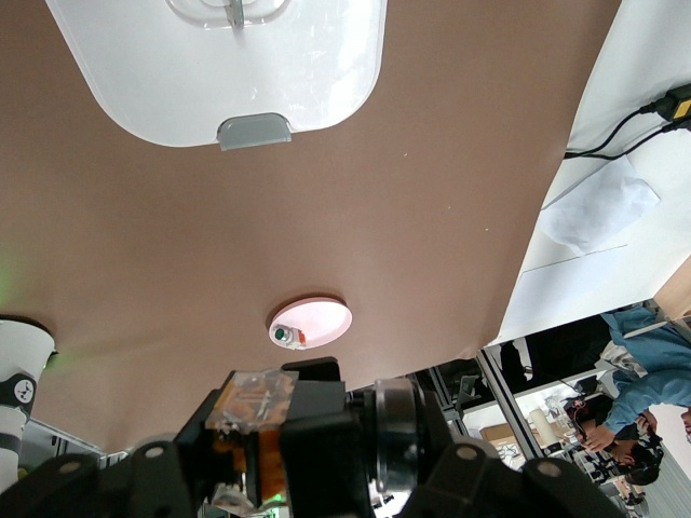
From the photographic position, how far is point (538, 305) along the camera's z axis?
1190 millimetres

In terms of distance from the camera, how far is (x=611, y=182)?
83.1 cm

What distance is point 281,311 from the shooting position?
86.4 cm

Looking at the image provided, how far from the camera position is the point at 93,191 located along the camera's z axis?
1.819 ft

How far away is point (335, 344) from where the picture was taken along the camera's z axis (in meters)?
1.050

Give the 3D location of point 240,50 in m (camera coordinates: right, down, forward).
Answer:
(-0.084, -0.165, 0.321)

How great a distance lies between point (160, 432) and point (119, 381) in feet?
1.116

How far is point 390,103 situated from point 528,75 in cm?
20.5

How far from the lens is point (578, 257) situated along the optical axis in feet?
3.390

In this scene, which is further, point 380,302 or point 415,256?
point 380,302

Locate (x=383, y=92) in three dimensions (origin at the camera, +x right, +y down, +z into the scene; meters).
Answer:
(0.046, -0.226, 0.551)

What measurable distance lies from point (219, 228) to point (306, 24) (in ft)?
1.314

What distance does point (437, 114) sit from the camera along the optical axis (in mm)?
602

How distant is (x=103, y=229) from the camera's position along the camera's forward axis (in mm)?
604

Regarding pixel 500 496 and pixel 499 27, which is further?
pixel 499 27

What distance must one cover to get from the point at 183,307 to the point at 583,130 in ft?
2.554

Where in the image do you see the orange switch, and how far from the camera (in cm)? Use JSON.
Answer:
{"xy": [269, 462], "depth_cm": 12.1}

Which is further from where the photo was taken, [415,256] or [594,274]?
[594,274]
